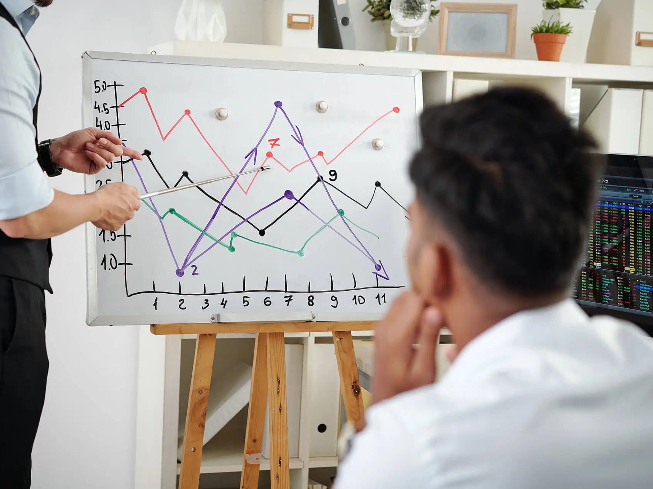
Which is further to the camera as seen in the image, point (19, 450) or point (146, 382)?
point (146, 382)

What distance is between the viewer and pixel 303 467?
6.63 feet

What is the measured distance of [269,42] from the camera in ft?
6.97

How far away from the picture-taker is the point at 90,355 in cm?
225

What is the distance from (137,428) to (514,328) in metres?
1.91

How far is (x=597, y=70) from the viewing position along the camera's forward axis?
2.12 metres

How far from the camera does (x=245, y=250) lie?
1504 mm

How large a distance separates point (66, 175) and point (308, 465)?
4.01 feet

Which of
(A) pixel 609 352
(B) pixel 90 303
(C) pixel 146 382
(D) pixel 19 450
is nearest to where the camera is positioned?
(A) pixel 609 352

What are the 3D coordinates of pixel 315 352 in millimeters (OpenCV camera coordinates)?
(-36, 341, 2070)

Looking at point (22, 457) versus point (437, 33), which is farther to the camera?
point (437, 33)

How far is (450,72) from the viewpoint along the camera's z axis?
80.3 inches

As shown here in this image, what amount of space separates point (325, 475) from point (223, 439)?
449mm

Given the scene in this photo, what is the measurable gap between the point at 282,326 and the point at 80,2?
4.46 feet

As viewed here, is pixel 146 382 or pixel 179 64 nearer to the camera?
pixel 179 64

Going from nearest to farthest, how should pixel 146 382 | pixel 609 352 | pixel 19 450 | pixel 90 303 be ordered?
pixel 609 352 → pixel 19 450 → pixel 90 303 → pixel 146 382

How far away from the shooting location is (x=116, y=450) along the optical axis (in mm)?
2303

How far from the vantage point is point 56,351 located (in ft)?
7.26

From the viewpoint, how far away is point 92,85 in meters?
1.47

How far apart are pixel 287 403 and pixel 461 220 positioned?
1.58 meters

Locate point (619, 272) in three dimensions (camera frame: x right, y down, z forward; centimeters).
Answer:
(66, 6, 150)

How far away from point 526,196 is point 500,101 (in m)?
0.10

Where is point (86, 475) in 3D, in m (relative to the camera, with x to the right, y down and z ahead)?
(-0.84, 0.81, 2.28)
